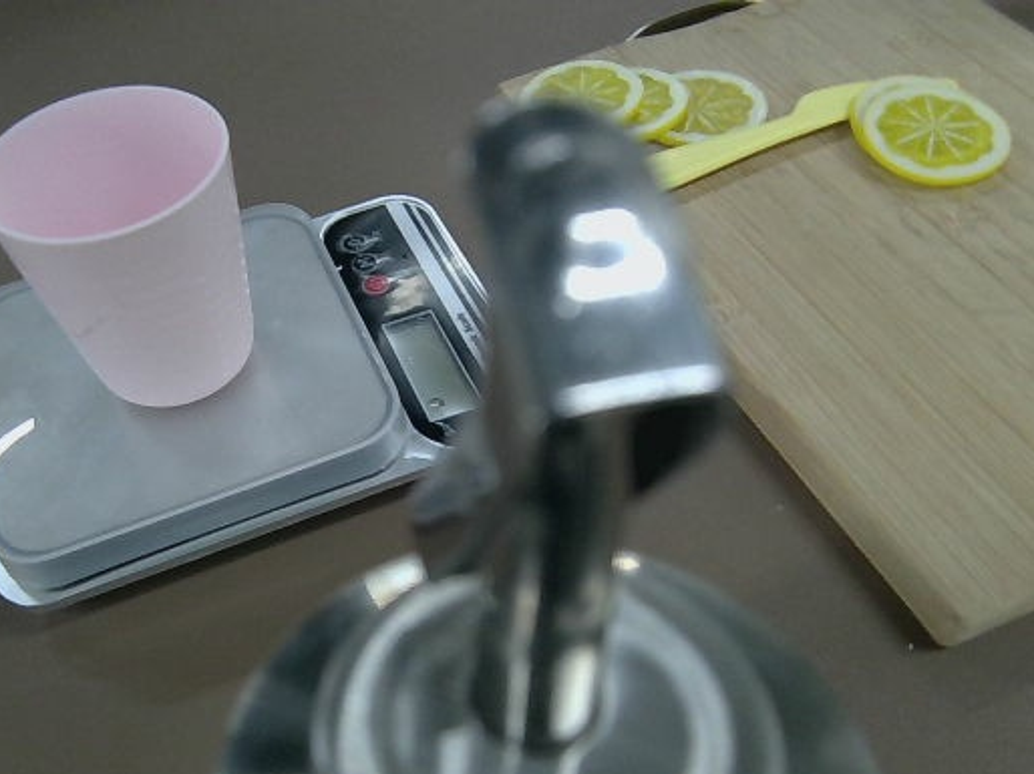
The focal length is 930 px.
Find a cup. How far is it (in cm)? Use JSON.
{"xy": [105, 191], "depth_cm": 31.5}
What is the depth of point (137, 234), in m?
0.253
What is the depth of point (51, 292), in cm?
27.3
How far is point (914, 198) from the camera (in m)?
0.381
